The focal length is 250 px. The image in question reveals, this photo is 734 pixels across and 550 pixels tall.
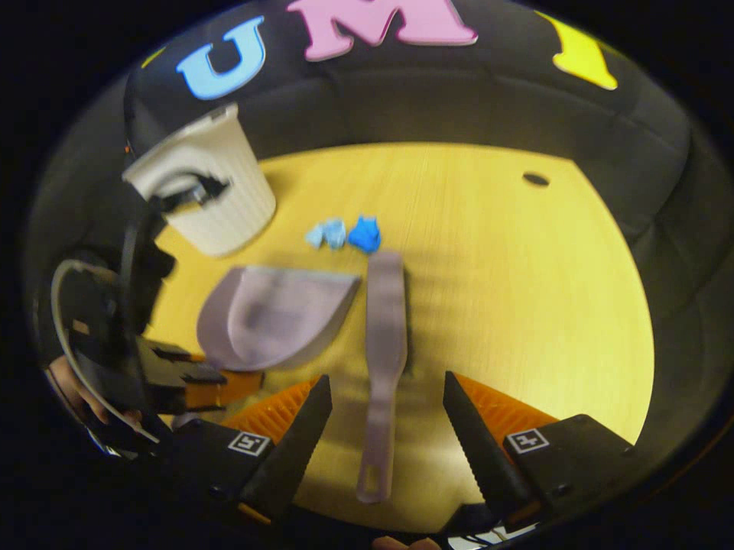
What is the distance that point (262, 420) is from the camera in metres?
0.09

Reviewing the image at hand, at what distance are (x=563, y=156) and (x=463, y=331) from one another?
50.8 centimetres

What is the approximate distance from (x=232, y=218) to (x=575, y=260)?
0.44 meters

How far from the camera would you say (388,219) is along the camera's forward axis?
11.97 inches

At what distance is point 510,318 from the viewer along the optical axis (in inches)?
7.70

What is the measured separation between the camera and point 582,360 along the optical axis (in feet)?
0.49

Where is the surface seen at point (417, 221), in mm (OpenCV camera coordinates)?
(62, -75, 290)

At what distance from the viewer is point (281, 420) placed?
3.60 inches

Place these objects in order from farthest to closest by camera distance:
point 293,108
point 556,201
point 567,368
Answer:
point 293,108, point 556,201, point 567,368

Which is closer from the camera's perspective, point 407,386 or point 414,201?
point 407,386

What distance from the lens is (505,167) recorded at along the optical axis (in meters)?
0.34

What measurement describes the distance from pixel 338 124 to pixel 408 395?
0.57 m

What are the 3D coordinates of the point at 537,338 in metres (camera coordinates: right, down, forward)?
(0.155, 0.065, 0.178)

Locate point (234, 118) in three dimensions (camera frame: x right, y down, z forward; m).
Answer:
(-0.182, -0.237, 0.225)

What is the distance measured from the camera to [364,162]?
16.62 inches

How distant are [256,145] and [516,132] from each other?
602 millimetres

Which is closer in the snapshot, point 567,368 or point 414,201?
point 567,368

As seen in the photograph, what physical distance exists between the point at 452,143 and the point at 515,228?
30.3cm

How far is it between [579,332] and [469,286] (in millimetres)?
133

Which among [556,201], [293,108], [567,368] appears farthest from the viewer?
[293,108]

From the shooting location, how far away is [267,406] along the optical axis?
0.10 metres

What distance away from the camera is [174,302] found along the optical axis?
0.993 ft

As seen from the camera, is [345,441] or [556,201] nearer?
[345,441]
